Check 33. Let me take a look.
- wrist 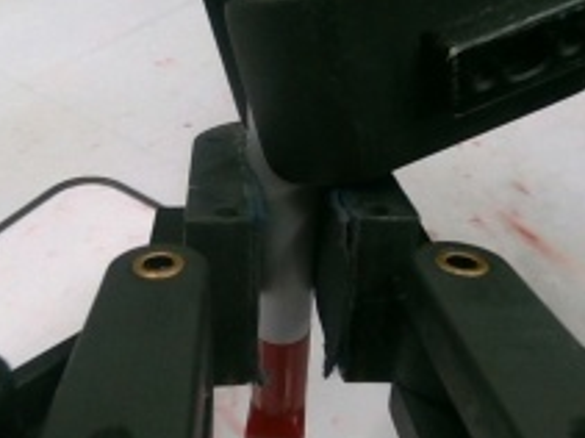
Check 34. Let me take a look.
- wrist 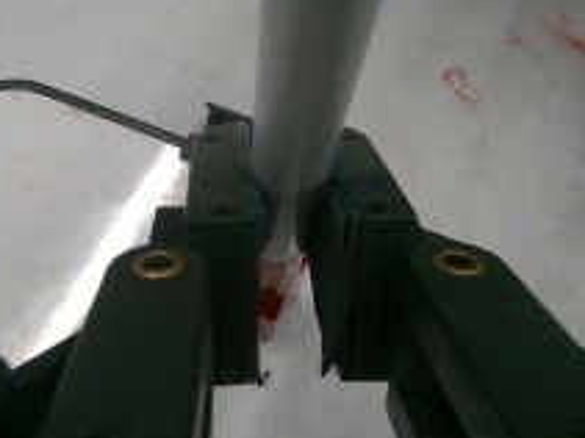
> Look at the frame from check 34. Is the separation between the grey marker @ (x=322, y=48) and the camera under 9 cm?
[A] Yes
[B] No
[A] Yes
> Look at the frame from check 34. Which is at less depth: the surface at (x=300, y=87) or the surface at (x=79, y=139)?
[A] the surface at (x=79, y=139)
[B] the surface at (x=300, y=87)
[B] the surface at (x=300, y=87)
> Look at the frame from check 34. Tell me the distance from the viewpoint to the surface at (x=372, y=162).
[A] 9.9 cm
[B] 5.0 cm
[A] 9.9 cm
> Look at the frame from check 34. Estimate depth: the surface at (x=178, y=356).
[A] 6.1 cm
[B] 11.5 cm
[A] 6.1 cm
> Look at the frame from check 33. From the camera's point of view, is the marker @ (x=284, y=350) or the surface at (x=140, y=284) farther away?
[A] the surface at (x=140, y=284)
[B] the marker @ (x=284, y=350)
[B] the marker @ (x=284, y=350)
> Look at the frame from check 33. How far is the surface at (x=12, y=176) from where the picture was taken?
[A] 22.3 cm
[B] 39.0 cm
[A] 22.3 cm
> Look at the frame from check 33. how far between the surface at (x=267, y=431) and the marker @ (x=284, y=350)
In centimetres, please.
1.5 cm
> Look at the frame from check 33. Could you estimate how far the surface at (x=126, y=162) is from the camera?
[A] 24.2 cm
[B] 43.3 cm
[A] 24.2 cm
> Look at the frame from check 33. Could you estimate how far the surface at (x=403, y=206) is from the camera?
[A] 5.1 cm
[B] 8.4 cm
[B] 8.4 cm
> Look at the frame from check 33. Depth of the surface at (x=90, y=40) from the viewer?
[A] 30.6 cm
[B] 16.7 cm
[A] 30.6 cm
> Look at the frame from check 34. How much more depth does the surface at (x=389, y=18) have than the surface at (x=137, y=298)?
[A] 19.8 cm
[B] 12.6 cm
[B] 12.6 cm
